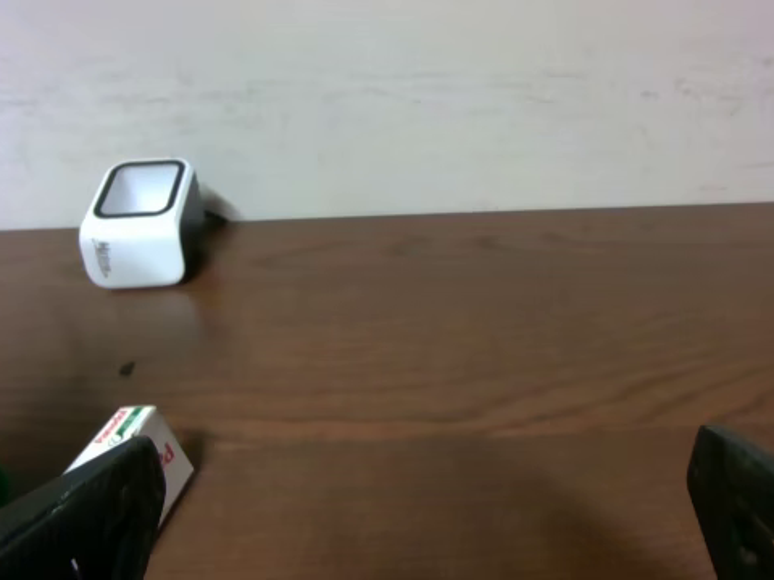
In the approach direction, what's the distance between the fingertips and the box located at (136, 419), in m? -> 0.140 m
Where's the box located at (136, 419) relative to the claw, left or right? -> left
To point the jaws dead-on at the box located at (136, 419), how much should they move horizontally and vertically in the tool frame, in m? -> left by 0.143 m, then down by 0.100 m
